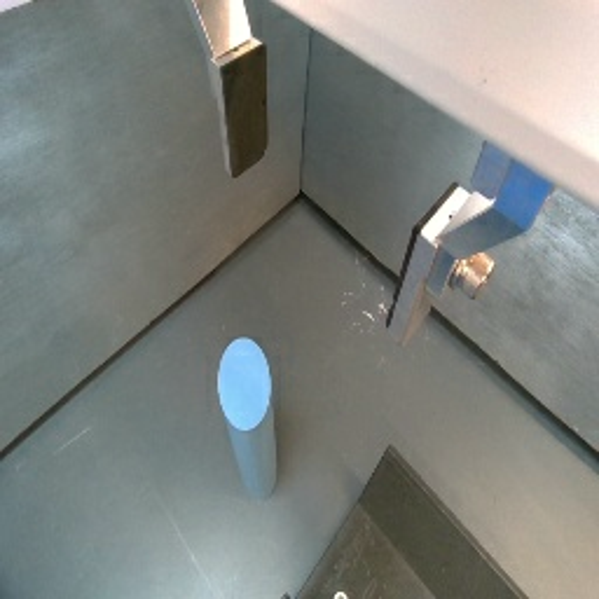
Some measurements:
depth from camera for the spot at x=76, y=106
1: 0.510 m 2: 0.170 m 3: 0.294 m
3
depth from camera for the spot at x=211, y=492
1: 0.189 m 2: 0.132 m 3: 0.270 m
3
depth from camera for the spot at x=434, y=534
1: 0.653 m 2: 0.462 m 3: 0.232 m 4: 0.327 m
3
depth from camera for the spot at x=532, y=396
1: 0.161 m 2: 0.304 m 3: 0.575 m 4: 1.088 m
2
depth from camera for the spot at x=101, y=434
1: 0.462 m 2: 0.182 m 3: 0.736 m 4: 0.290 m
4
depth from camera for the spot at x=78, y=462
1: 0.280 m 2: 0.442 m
1
